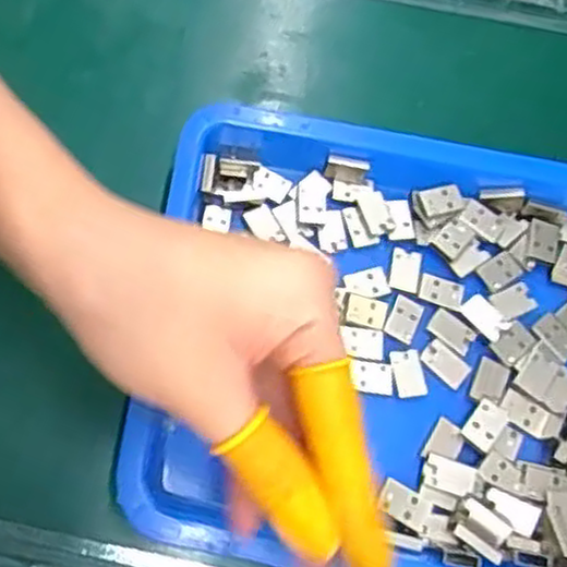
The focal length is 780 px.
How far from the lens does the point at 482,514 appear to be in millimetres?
321

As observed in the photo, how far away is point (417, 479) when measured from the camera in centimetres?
32.7

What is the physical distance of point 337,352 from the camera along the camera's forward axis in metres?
0.237

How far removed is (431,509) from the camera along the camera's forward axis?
12.67 inches

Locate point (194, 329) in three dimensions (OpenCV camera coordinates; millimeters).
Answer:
(-25, 12, 222)

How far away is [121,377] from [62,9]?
0.218m

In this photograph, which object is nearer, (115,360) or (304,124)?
(115,360)

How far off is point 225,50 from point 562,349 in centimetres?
19.5

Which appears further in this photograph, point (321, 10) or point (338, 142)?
point (321, 10)

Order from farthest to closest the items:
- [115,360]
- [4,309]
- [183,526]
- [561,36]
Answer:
[561,36], [4,309], [183,526], [115,360]

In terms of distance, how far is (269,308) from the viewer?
0.749 ft

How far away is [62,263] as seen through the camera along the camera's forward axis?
0.223m

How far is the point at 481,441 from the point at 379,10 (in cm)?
20.7

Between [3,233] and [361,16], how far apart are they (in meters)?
0.235

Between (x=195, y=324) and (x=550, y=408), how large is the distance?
0.582 ft

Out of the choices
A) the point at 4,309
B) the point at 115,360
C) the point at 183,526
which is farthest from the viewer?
the point at 4,309

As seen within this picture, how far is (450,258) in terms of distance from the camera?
35.1 centimetres

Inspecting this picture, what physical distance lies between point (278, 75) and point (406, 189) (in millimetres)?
81

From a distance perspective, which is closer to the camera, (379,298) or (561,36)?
(379,298)

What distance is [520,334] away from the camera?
34.8cm

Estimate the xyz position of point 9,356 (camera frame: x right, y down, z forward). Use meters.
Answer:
(-0.114, 0.030, 0.324)

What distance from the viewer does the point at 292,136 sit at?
34.0cm

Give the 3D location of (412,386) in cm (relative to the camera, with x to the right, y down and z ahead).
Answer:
(4.9, 3.9, 33.5)
